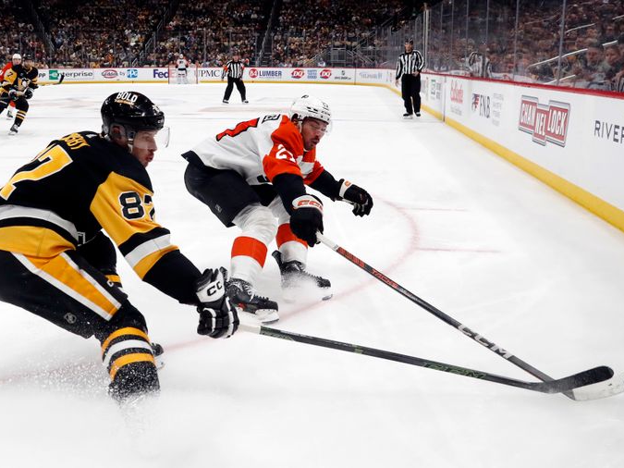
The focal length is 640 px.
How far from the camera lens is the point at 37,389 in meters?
2.01

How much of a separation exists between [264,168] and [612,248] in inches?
88.4

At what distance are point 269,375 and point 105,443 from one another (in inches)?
23.1

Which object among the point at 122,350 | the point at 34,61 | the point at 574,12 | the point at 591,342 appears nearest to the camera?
the point at 122,350

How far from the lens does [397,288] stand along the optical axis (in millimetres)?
2396

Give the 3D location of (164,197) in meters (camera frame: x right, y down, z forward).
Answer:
(-1.16, -0.29, 4.95)

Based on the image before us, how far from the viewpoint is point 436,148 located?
7710 millimetres

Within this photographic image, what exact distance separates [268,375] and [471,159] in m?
5.32

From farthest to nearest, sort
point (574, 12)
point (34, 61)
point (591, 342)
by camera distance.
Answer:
point (34, 61), point (574, 12), point (591, 342)

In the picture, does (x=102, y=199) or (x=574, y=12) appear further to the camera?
(x=574, y=12)

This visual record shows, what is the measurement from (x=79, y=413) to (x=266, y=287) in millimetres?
1248

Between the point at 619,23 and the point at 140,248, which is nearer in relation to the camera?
the point at 140,248

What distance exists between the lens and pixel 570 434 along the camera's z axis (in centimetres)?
179

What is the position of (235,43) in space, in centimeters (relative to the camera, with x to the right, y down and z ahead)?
(-297, -734, 2456)

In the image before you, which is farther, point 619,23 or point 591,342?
point 619,23

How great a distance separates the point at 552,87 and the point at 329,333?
398 cm

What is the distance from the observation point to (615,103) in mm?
4218

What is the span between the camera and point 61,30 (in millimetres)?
25304

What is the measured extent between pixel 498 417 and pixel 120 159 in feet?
4.35

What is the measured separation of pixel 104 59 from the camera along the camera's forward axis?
79.2 ft

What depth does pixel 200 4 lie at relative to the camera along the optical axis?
88.8 feet

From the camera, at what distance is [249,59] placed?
24.2 meters

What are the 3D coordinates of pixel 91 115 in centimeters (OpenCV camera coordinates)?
(-402, -216, 1152)
